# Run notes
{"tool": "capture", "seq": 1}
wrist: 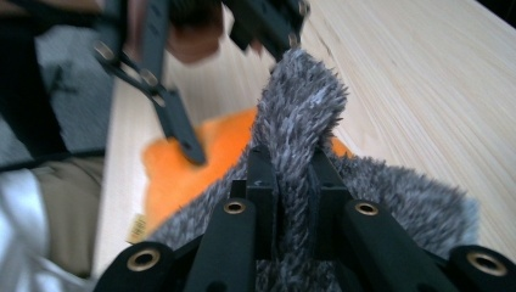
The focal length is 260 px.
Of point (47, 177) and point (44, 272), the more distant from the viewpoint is point (47, 177).
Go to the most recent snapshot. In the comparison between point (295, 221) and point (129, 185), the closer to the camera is point (295, 221).
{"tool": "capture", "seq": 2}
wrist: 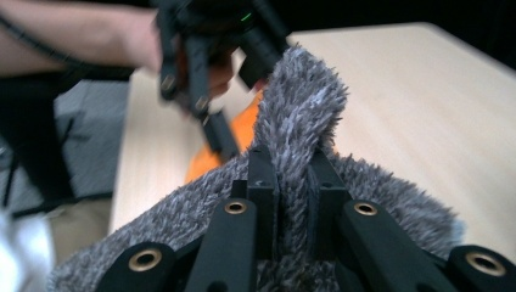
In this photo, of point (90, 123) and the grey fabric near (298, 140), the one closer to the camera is the grey fabric near (298, 140).
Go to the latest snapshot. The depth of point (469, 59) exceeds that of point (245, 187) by 388mm.
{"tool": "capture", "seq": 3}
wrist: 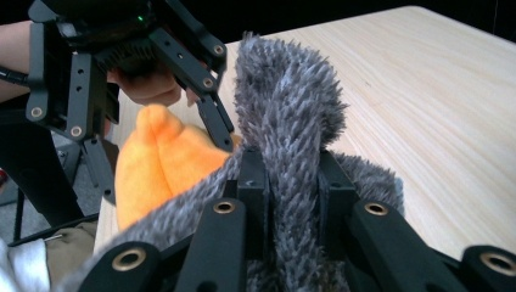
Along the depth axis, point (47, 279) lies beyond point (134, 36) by 130mm.
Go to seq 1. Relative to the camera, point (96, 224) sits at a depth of 280mm.
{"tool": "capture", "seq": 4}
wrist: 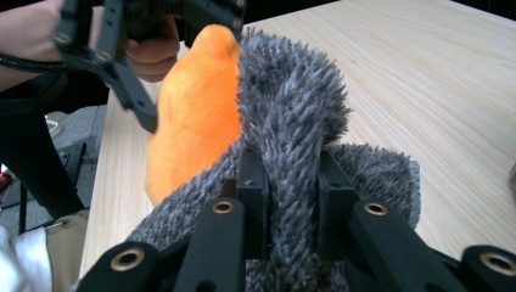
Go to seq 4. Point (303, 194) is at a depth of 79mm.
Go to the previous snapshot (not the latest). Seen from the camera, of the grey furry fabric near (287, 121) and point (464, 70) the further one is point (464, 70).
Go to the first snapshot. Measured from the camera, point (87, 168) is 321mm away.
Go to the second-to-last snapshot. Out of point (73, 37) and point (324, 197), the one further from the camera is point (73, 37).
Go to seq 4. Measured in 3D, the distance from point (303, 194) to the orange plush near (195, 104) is 72mm.
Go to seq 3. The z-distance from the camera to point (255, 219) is 74mm.
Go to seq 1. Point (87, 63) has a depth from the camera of 1291mm.
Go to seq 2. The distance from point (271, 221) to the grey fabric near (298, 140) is 27mm.
